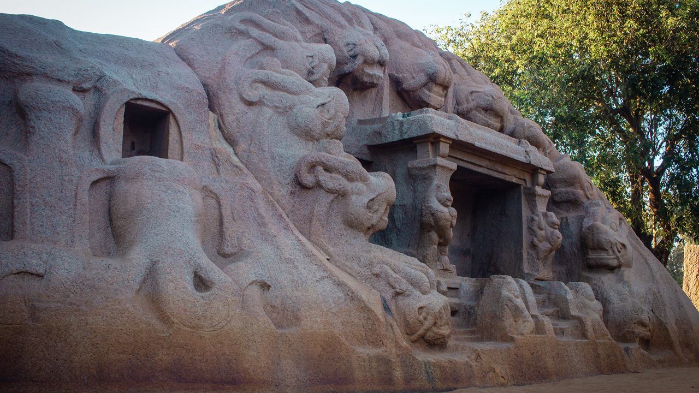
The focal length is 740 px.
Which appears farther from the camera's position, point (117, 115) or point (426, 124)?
point (426, 124)

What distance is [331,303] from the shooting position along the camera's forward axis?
14.6 ft

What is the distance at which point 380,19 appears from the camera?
741 cm

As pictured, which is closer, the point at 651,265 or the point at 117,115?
the point at 117,115

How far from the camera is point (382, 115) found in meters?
6.88

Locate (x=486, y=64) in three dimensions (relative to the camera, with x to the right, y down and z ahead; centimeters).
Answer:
(306, -294, 1652)

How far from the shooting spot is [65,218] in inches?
154

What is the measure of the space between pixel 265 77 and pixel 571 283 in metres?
3.74

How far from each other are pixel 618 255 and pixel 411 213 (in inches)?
107

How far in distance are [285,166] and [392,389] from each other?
63.3 inches

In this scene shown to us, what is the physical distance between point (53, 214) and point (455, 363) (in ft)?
8.68

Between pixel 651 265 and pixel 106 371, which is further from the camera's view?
pixel 651 265

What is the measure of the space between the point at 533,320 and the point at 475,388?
52.2 inches

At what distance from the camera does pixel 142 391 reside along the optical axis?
11.6 feet

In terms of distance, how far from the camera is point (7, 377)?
3.26m

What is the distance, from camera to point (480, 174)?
7.05 m

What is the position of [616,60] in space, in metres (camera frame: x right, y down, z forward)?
(4.58, -2.33, 12.73)

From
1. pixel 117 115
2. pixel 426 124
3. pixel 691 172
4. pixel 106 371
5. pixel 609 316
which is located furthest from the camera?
pixel 691 172

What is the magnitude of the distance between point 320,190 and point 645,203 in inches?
387

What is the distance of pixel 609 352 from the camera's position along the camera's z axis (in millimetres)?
6660

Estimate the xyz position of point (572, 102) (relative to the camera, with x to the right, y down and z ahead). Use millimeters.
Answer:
(3966, -1669, 13211)

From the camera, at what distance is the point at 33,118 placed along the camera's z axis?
3988 millimetres

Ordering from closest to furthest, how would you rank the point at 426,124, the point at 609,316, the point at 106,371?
the point at 106,371 → the point at 426,124 → the point at 609,316
